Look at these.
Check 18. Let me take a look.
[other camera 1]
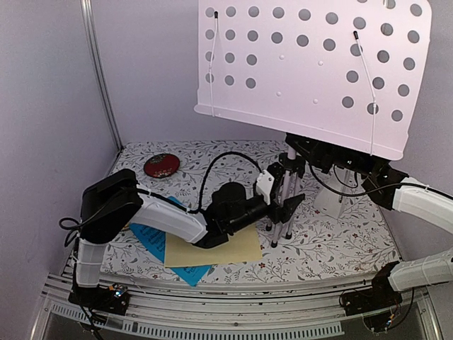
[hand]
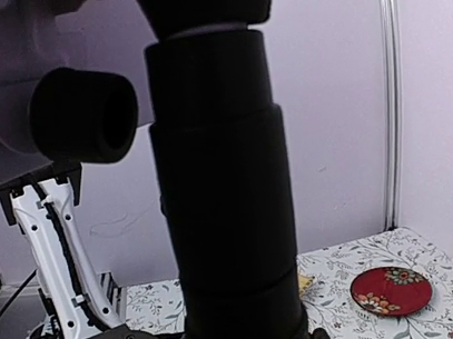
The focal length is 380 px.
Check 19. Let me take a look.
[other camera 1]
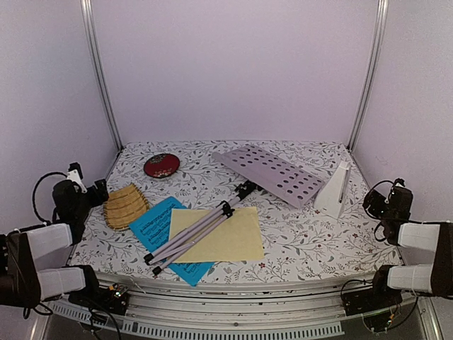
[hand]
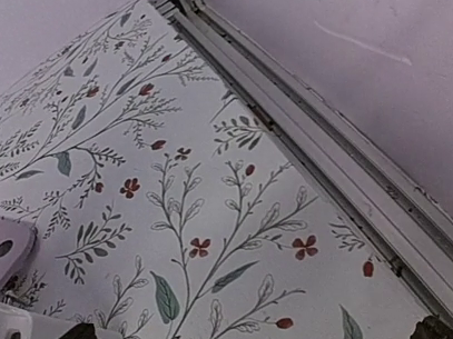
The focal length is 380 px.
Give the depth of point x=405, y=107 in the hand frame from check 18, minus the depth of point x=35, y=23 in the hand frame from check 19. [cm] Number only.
39.6

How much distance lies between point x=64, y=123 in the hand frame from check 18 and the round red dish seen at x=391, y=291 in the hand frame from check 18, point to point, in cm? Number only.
72.0

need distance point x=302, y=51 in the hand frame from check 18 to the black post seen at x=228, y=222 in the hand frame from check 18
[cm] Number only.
79.9

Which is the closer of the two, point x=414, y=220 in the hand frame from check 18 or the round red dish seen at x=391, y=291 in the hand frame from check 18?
round red dish seen at x=391, y=291 in the hand frame from check 18

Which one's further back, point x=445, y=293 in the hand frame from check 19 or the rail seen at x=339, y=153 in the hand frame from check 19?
rail seen at x=339, y=153 in the hand frame from check 19

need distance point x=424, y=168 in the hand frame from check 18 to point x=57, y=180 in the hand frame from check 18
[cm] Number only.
77.1

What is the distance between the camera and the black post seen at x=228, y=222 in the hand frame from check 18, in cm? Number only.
6.4

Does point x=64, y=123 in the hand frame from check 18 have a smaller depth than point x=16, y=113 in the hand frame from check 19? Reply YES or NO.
YES

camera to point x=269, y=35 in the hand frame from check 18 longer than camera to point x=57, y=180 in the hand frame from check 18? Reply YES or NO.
YES

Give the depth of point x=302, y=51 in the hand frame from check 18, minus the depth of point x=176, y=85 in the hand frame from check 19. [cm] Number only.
48.0

